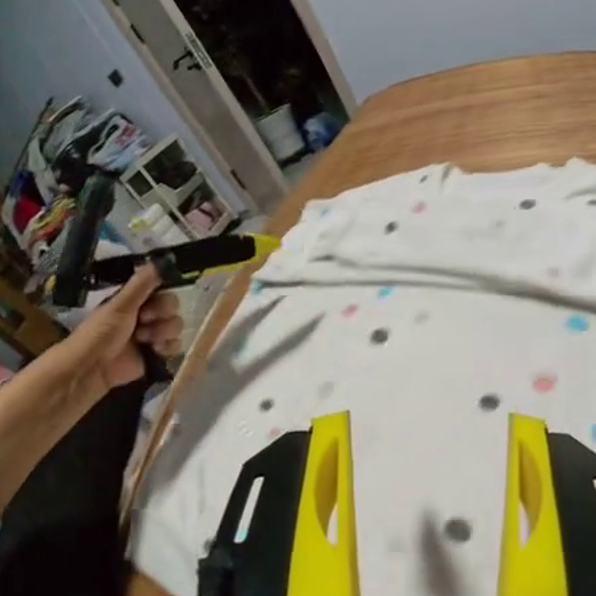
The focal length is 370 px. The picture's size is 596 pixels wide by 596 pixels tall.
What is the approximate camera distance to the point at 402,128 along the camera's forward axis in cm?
107.9

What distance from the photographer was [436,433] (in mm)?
339

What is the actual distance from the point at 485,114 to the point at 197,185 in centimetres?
277.2

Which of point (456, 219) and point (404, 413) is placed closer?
point (404, 413)

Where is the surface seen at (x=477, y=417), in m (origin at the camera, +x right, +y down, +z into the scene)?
(0.176, 0.113, 0.324)

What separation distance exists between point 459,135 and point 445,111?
250 millimetres

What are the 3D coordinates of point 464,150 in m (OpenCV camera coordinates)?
(0.341, -0.358, 0.791)

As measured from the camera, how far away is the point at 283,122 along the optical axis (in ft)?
13.374

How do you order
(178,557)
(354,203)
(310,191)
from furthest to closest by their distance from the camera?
(310,191)
(354,203)
(178,557)

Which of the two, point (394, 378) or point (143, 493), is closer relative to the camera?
point (394, 378)

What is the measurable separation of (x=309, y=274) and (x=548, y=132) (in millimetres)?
613

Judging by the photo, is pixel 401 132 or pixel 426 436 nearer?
pixel 426 436

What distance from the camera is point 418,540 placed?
0.271 m

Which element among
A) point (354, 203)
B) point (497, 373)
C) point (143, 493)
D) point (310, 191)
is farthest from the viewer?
point (310, 191)

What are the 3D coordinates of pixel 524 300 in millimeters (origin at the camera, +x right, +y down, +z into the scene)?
(259, -12, 388)

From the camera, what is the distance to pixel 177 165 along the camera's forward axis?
10.498 feet

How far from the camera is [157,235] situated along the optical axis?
120.14 inches

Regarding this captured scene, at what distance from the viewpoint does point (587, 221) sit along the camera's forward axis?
0.421 metres

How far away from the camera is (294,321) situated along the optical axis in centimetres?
60.7

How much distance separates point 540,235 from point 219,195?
10.722ft

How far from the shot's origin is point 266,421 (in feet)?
1.620

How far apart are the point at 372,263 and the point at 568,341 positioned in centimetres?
32.9

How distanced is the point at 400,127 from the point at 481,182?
0.560 metres
